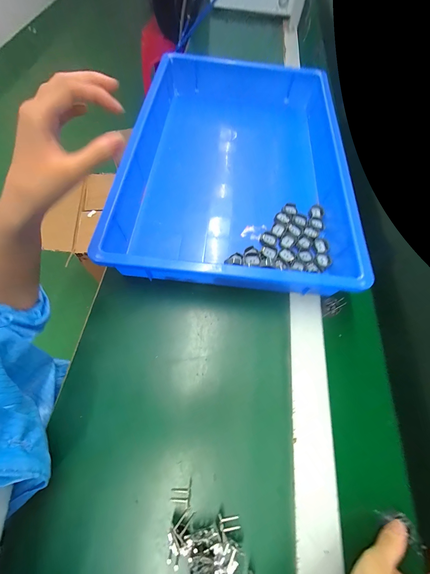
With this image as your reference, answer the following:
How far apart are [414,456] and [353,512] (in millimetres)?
447

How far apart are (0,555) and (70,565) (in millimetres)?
66

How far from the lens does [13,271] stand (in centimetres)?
25.2

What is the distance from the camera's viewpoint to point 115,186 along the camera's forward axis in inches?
13.10

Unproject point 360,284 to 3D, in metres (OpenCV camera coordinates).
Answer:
(0.186, -0.003, 0.292)

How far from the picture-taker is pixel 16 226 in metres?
0.217

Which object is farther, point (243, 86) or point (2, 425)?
point (243, 86)

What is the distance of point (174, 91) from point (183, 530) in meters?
0.777

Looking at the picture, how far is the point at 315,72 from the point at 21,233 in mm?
663

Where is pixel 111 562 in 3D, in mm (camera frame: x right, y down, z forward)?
(-108, 288, 239)

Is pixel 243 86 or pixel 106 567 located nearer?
pixel 106 567

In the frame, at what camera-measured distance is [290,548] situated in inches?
9.37

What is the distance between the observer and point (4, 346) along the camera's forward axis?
0.210m

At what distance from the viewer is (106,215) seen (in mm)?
313

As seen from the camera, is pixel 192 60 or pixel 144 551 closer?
pixel 144 551

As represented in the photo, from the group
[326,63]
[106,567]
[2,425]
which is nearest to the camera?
[2,425]

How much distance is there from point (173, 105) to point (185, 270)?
47.7 centimetres

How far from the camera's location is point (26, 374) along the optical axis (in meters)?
0.250

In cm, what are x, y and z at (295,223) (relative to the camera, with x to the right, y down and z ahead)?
(14.2, -11.2, 40.3)

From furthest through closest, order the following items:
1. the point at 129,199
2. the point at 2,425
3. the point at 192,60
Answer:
the point at 192,60 > the point at 129,199 > the point at 2,425

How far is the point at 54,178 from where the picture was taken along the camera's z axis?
20.3 cm

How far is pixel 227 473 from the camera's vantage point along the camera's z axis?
0.285 m
